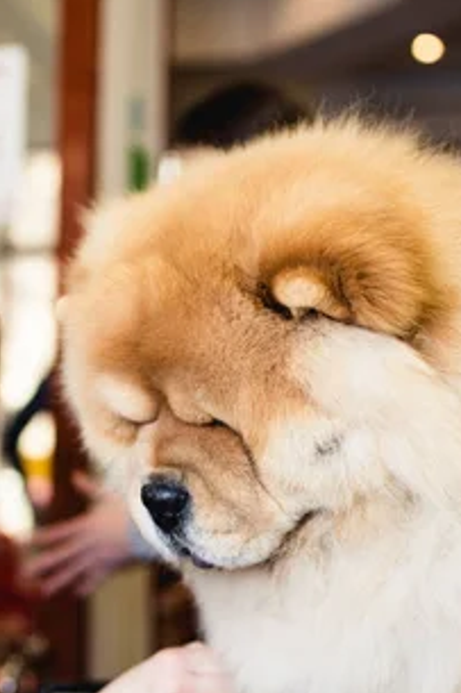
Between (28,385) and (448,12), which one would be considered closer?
(28,385)

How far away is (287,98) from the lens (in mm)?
1778

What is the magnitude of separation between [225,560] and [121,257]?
9.8 inches

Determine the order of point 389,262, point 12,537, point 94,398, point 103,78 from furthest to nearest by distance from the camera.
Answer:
point 12,537
point 103,78
point 94,398
point 389,262

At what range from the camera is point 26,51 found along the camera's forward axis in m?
2.50

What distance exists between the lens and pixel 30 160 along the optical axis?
8.04 feet

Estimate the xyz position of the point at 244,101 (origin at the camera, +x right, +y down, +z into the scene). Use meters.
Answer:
(0.02, -0.32, 1.73)

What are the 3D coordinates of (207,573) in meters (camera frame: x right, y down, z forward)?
(-0.02, 0.18, 1.03)

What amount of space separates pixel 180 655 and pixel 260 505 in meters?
0.21

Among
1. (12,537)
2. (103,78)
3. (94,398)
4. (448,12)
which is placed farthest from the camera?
(448,12)

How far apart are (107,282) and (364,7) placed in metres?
4.51

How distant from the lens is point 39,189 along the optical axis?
2.47m

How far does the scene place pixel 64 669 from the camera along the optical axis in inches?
90.6

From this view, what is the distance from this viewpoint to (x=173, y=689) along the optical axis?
41.2 inches

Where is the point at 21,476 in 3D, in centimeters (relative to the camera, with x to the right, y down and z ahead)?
(-38, 23, 238)

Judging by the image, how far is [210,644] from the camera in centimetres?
107

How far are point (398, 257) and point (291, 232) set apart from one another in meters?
0.08

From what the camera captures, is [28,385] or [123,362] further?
[28,385]

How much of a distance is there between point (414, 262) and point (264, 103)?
897mm

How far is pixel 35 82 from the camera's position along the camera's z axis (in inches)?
96.5

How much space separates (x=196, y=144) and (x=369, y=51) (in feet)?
14.4

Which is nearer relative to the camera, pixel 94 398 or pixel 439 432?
pixel 439 432

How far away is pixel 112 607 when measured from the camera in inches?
98.2
